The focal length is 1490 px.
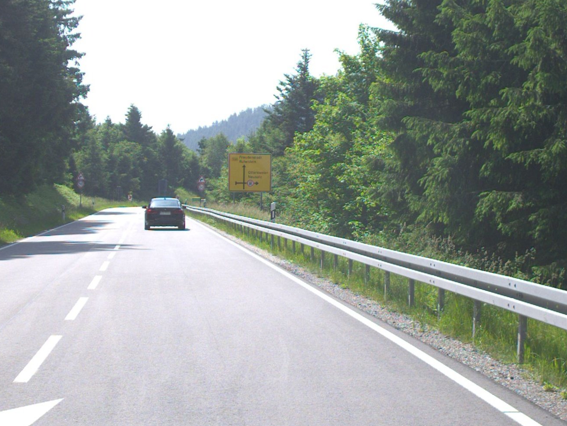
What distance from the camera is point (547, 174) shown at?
1459 inches

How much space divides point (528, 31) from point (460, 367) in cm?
2638

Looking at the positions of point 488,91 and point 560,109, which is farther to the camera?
point 488,91

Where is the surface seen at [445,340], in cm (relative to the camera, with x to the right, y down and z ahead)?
(176, 137, 1623)

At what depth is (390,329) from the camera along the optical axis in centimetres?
1722

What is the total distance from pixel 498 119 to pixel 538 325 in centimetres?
2310

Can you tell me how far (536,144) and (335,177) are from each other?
28536mm

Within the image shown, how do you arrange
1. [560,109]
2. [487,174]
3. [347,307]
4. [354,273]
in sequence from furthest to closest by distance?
1. [487,174]
2. [560,109]
3. [354,273]
4. [347,307]

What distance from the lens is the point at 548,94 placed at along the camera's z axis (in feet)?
117

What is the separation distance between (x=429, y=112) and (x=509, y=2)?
274 inches

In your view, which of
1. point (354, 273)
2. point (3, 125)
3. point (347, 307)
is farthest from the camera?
point (3, 125)

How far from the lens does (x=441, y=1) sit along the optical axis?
44916 millimetres

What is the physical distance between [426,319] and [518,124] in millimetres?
18299

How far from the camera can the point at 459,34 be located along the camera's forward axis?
144 ft

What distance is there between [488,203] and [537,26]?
188 inches

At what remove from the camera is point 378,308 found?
20.7 metres

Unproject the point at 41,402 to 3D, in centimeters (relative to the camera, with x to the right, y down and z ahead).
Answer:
(-180, 140, 1102)

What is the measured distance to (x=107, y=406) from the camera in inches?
424

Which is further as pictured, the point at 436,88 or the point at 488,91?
the point at 436,88

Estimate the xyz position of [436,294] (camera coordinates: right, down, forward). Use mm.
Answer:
(2039, 1082, 19947)

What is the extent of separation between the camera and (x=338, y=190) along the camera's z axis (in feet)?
228

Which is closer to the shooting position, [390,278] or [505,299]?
[505,299]

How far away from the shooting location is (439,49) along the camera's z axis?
45.4 metres
